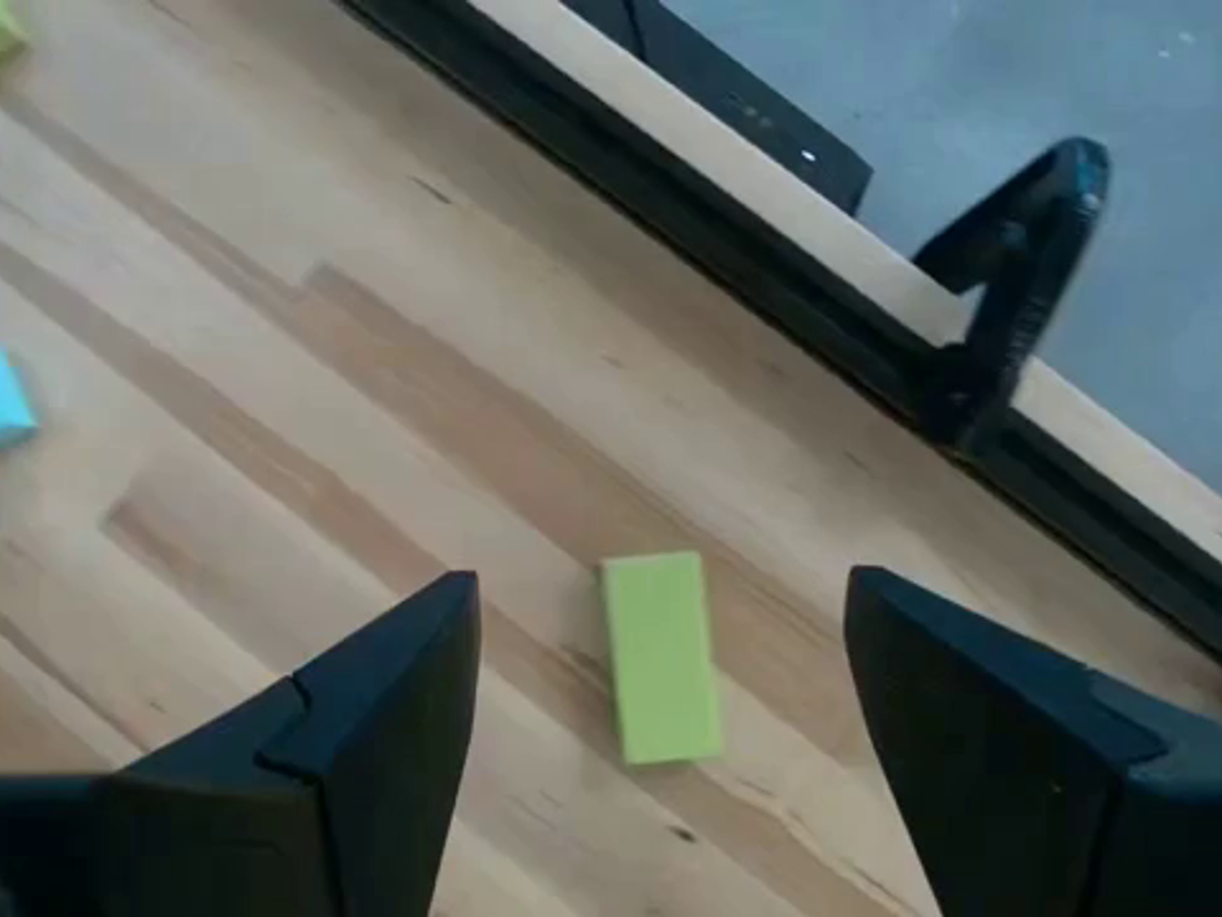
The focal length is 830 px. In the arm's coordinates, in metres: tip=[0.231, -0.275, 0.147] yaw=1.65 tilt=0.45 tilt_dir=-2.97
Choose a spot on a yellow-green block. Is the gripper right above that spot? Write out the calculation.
Yellow-green block: at (655, 661)
Going straight down, the gripper lands at: (647, 563)
Error right in the image: about 0.002 m
Error up in the image: about -0.029 m
Image right, in the arm's axes = (cos(yaw), sin(yaw)) = (cos(1.65), sin(1.65)) = (-0.079, 0.997)
Image up, in the arm's axes = (-sin(yaw), cos(yaw)) = (-0.997, -0.079)
Move = error right * image right + error up * image up = 0.002 * (-0.079, 0.997) + (-0.029) * (-0.997, -0.079) = (0.029, 0.004) m
Target = tip + move = (0.231, -0.275) + (0.029, 0.004) = (0.260, -0.271) m
Length of the move = sqrt(0.029^2 + 0.004^2) = 0.029 m
Lined up (within 0.02 m)? 0.029 >= 0.02, so no
